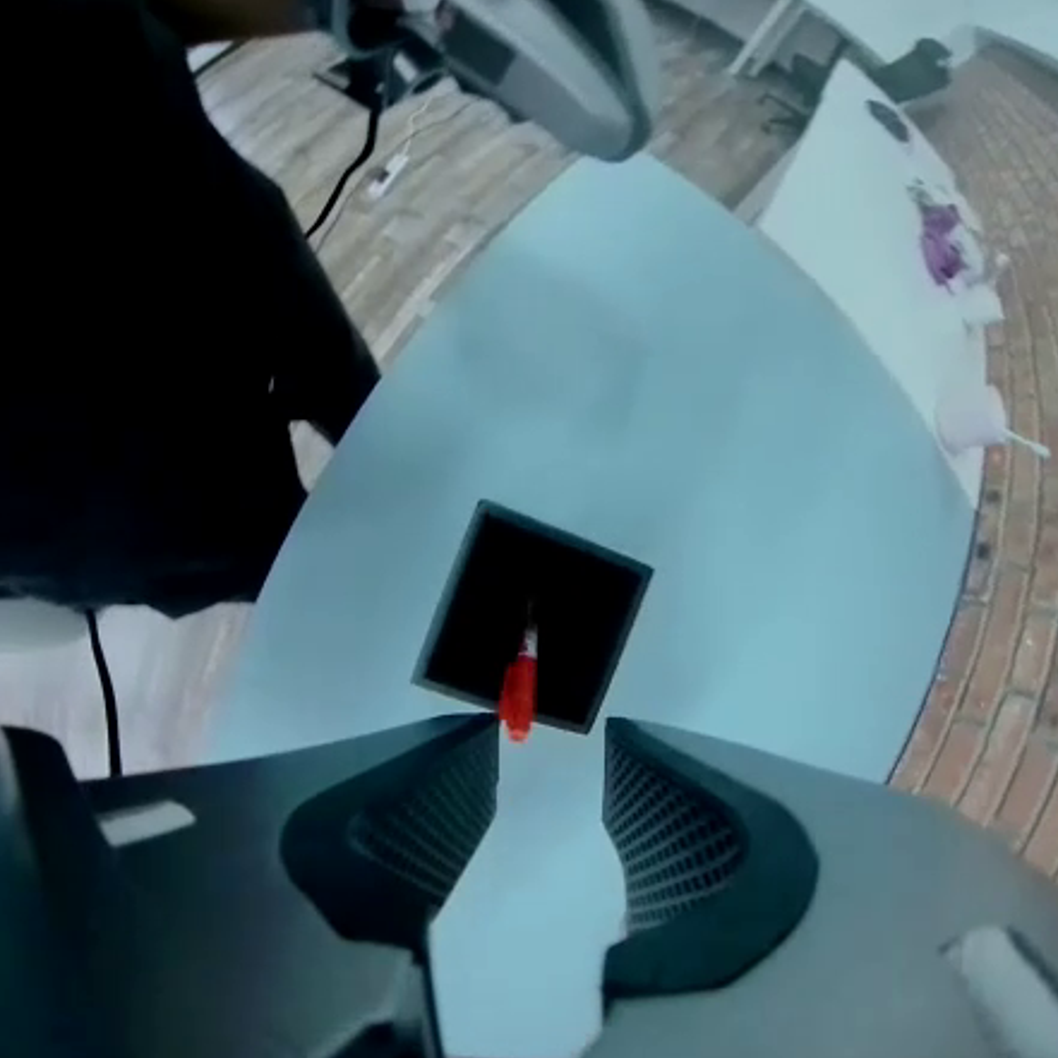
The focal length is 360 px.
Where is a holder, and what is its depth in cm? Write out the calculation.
Position in the image: (540, 615)
Edge pixels: (445, 590), (619, 658)
Span in pixels = sqrt((619 - 445)^2 + (658 - 590)^2) = 187 px
True span ≈ 8.3 cm
Distance = focal length * true span / span in pixels = 360 * 8.3 / 187 = 16.0 cm
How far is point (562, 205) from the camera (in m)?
0.267
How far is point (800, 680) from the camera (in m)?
0.324
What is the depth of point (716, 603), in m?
0.302
